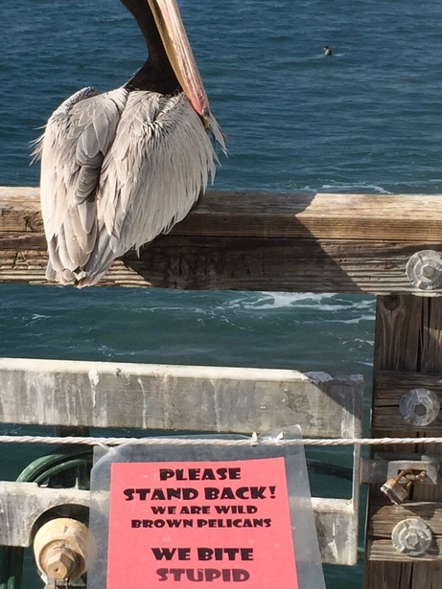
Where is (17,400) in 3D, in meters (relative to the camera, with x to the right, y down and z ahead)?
(-0.57, 0.30, 3.01)

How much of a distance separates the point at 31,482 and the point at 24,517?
0.59 ft

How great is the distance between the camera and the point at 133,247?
3.06 m

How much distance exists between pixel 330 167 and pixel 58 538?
23191 mm

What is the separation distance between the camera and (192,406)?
2973mm

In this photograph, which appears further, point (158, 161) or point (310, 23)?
point (310, 23)

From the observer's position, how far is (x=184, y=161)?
3.60 metres

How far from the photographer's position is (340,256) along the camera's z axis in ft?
9.69

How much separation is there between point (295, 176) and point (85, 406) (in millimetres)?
22106

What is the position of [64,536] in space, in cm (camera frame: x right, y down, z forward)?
(-43, 67, 297)

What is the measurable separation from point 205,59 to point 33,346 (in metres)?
19.0

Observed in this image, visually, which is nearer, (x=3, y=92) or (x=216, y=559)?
(x=216, y=559)

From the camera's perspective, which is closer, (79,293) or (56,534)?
(56,534)

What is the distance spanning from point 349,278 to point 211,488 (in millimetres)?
694

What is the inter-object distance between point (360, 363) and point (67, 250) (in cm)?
1447

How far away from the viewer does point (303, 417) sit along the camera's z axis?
297 centimetres

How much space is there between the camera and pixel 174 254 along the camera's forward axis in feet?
10.0

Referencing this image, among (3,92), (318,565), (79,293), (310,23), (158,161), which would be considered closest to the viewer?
(318,565)

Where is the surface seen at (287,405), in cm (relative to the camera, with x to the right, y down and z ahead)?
(18, 30, 296)

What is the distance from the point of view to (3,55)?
35829mm

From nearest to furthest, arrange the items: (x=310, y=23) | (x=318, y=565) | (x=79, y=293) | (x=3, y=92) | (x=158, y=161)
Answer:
(x=318, y=565), (x=158, y=161), (x=79, y=293), (x=3, y=92), (x=310, y=23)

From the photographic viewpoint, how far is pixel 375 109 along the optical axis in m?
30.5

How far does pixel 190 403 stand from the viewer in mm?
2969
